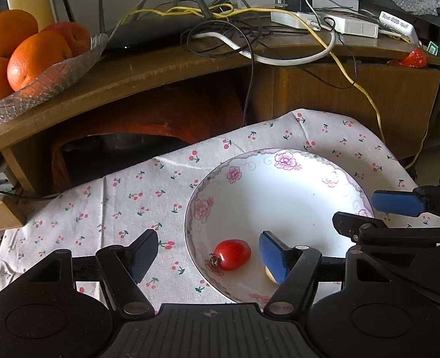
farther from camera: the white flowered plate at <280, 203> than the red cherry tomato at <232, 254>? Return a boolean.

true

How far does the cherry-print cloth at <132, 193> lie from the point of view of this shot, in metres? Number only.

0.294

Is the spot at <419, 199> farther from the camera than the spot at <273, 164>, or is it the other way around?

spot at <273, 164>

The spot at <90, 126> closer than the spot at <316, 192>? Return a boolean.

false

